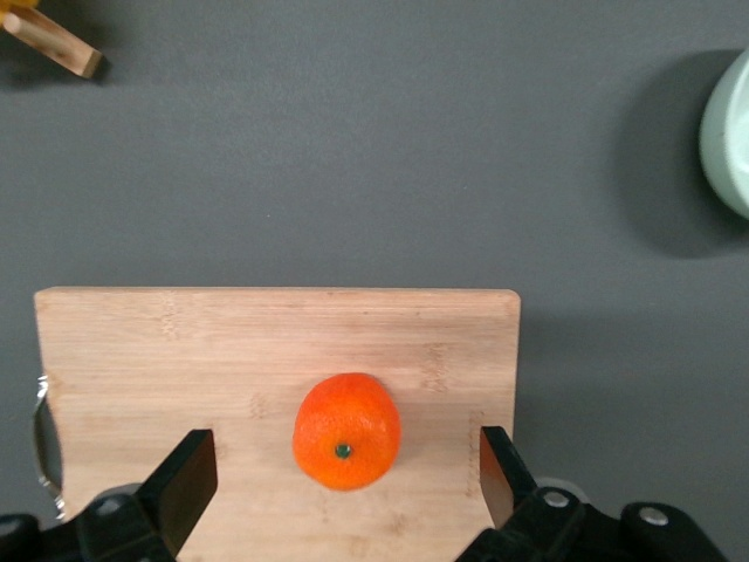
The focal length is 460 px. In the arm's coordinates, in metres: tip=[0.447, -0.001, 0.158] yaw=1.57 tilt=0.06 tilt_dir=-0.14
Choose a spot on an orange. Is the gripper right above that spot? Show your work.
Orange: at (346, 427)
Where the gripper would land: (364, 344)
Offset right in the image: about -0.010 m
Offset up in the image: about -0.036 m
Image right, in the arm's axes = (cos(yaw), sin(yaw)) = (cos(1.57), sin(1.57)) = (0.001, 1.000)
Image up, in the arm's axes = (-sin(yaw), cos(yaw)) = (-1.000, 0.001)
Move = offset right * image right + offset up * image up = -0.010 * (0.001, 1.000) + (-0.036) * (-1.000, 0.001) = (0.036, -0.010) m
Target = tip + move = (0.447, -0.001) + (0.036, -0.010) = (0.483, -0.011) m
Length of the move = sqrt(0.036^2 + (-0.010)^2) = 0.037 m
Lined up (within 0.02 m)? 0.037 >= 0.02, so no
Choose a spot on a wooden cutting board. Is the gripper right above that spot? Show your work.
Wooden cutting board: at (146, 365)
Where the gripper would land: (364, 344)
Offset right in the image: about -0.153 m
Offset up in the image: about -0.013 m
Image right, in the arm's axes = (cos(yaw), sin(yaw)) = (cos(1.57), sin(1.57)) = (0.001, 1.000)
Image up, in the arm's axes = (-sin(yaw), cos(yaw)) = (-1.000, 0.001)
Move = offset right * image right + offset up * image up = -0.153 * (0.001, 1.000) + (-0.013) * (-1.000, 0.001) = (0.013, -0.153) m
Target = tip + move = (0.447, -0.001) + (0.013, -0.153) = (0.460, -0.154) m
Length of the move = sqrt(0.013^2 + (-0.153)^2) = 0.154 m
Lined up (within 0.02 m)? 0.154 >= 0.02, so no
